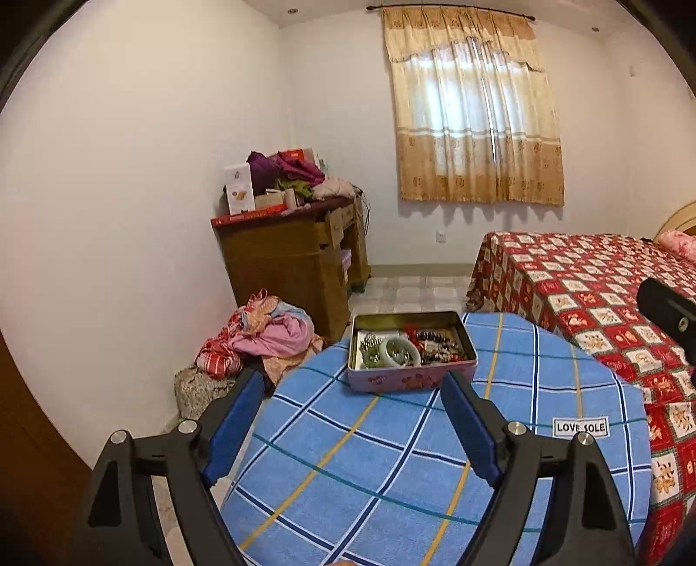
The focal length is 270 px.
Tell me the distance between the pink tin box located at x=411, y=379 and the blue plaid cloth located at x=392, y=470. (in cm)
That's roughly 14.5 centimetres.
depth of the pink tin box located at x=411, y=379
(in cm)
About 37.6 centimetres from the camera.
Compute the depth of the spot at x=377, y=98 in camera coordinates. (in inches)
The depth is 69.3 inches.
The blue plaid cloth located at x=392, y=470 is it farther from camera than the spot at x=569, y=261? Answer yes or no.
no
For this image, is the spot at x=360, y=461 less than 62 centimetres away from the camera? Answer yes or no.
yes
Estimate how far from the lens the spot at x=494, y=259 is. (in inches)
Estimated at 46.5 inches.
